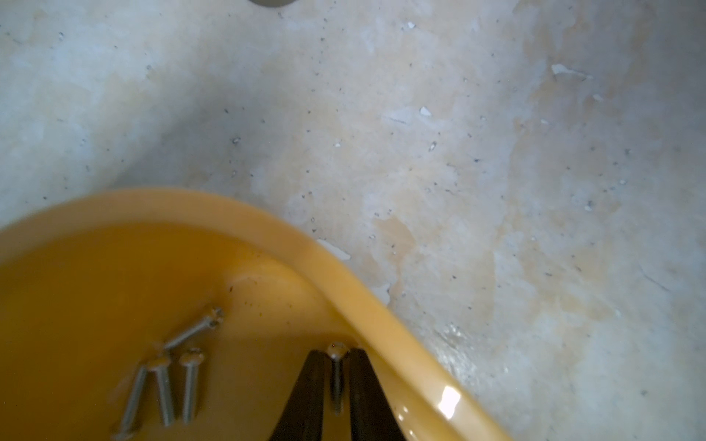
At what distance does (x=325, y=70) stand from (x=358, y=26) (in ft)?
0.088

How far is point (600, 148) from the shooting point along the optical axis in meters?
0.110

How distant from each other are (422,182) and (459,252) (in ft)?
0.104

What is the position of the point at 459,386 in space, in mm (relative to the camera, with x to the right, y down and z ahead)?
(43, 60, 94)

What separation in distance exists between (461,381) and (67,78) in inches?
8.26

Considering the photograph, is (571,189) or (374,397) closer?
(374,397)

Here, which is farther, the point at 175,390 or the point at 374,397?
the point at 175,390

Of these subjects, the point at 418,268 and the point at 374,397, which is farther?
the point at 418,268

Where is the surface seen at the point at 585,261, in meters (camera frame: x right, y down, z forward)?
(0.100, 0.017, 0.103)

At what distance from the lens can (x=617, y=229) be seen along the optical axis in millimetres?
105

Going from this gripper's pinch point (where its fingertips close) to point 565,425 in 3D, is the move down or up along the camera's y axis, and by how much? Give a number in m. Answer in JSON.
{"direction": "down", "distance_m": 0.024}

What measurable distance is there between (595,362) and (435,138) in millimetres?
106

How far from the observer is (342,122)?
0.363 feet

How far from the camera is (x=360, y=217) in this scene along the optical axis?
105 millimetres

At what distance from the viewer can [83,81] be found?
0.368ft

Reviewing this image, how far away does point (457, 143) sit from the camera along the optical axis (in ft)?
0.360

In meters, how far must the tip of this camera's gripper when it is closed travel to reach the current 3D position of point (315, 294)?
0.026

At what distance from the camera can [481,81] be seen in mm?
115

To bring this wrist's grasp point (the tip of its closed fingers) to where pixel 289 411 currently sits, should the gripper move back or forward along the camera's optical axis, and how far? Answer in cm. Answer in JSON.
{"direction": "back", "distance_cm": 3.1}

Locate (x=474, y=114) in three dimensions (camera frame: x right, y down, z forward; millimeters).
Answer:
(58, -45, 112)

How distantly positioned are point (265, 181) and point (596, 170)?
5.73 inches

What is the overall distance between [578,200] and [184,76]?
7.21 inches

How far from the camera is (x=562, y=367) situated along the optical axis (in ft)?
0.319

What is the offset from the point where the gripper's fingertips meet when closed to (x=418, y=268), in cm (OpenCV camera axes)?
(2.9, -3.2, 0.6)

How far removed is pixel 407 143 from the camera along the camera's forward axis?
0.110 m
